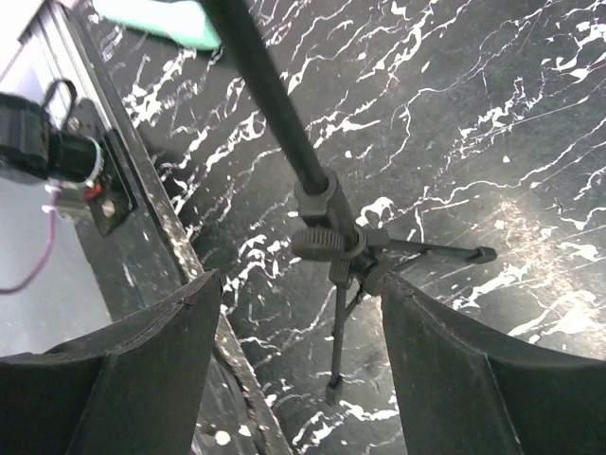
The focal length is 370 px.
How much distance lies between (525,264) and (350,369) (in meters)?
0.160

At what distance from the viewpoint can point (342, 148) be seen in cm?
33.7

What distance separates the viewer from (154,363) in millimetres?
83

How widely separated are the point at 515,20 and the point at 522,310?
0.218 meters

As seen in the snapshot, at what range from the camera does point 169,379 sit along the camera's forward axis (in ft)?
0.305

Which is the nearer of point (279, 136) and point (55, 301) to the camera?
point (279, 136)

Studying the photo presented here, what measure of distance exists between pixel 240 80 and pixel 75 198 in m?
0.298

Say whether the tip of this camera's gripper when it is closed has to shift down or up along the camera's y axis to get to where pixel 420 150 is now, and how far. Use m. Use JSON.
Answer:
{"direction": "up", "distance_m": 0.086}

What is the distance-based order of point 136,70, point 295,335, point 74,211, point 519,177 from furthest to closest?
1. point 74,211
2. point 136,70
3. point 295,335
4. point 519,177

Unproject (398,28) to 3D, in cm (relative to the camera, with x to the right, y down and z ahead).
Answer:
(8.3, -17.7, 32.2)

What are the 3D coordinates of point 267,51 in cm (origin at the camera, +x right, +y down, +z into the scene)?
(-0.9, -4.7, 9.7)

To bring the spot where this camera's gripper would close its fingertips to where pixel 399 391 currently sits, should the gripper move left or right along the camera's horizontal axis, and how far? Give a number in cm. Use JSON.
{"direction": "right", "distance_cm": 3.3}

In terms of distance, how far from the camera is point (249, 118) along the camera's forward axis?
1.270 feet

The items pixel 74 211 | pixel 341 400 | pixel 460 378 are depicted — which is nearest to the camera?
pixel 460 378

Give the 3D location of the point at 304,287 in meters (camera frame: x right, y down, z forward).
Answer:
(0.001, 0.052, 0.343)

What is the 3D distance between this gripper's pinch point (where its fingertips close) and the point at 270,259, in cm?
21.5

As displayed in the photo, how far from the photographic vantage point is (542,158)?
26.5cm

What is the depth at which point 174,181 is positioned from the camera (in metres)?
0.429

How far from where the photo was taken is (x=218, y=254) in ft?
1.282

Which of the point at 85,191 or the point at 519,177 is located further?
the point at 85,191

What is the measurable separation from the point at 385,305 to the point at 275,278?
22.7 cm

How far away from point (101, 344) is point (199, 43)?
15.35 inches

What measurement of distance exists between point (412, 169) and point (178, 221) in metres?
0.263

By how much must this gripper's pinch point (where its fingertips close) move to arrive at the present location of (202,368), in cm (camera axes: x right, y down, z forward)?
(-3.2, 2.5, -2.7)

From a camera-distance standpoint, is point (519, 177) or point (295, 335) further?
point (295, 335)

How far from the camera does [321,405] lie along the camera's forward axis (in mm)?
326

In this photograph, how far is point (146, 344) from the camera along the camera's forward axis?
0.260ft
